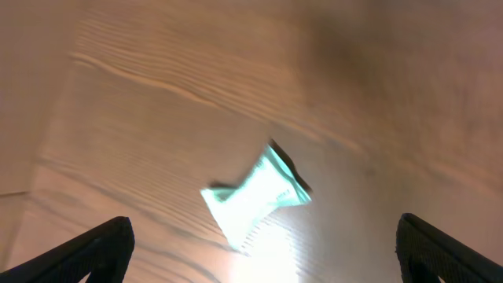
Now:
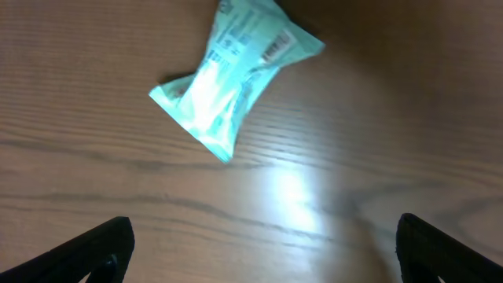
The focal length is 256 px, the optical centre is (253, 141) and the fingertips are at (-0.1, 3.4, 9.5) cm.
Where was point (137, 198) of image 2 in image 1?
[163, 252]
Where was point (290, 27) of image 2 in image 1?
[295, 187]
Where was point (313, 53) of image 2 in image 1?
[304, 203]
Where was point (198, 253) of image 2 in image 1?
out of view
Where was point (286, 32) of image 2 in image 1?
[292, 189]
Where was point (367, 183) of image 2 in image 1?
out of view
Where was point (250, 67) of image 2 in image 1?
[267, 201]
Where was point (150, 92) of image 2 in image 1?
[201, 190]
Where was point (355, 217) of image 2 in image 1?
out of view
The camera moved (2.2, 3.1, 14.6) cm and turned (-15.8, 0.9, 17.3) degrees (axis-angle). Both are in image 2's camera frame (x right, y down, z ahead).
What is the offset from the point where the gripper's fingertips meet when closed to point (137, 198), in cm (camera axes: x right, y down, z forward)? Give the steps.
Match in image 1: (163, 252)
Lens distortion: small
Corrected for the turn = (163, 252) rotated by (15.8, -0.9, -17.3) degrees = (191, 196)
Disparity in x = 191 - 137 = 54 px
Pixels from centre = 191 - 253 = -62 px
Depth = (focal length * move right - pixels from centre * move ahead) / disparity = (256 * 2.2 - (-62) * 14.6) / 54 = (563.2 - (-905.2)) / 54 = 1468.4 / 54 = 27.2 cm
Right of the camera = (x - centre x) * depth / focal length = (137 - 253) * 27.2 / 256 = -12.3 cm
Down from the camera = (y - centre y) * depth / focal length = (198 - 141) * 27.2 / 256 = 6.1 cm
From the fingertips = (right, down, depth) - fingertips = (-12.3, 6.1, 27.2) - (-0.1, 3.4, 9.5) = (-12.2, 2.7, 17.7) cm
Between the fingers? no
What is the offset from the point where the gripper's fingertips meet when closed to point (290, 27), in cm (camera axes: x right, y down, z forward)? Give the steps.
Match in image 1: (295, 187)
Lens distortion: small
Corrected for the turn = (295, 187) rotated by (15.8, -0.9, -17.3) degrees = (292, 103)
Disparity in y = 103 - 27 = 76 px
Pixels from centre = 103 - 141 = -38 px
Depth = (focal length * move down - pixels from centre * move ahead) / disparity = (256 * 3.1 - (-38) * 14.6) / 76 = (793.6 - (-554.8)) / 76 = 1348.4 / 76 = 17.7 cm
Right of the camera = (x - centre x) * depth / focal length = (290 - 253) * 17.7 / 256 = 2.6 cm
Down from the camera = (y - centre y) * depth / focal length = (27 - 141) * 17.7 / 256 = -7.9 cm
From the fingertips = (right, down, depth) - fingertips = (2.6, -7.9, 17.7) - (-0.1, 3.4, 9.5) = (2.7, -11.3, 8.2) cm
Between the fingers? no
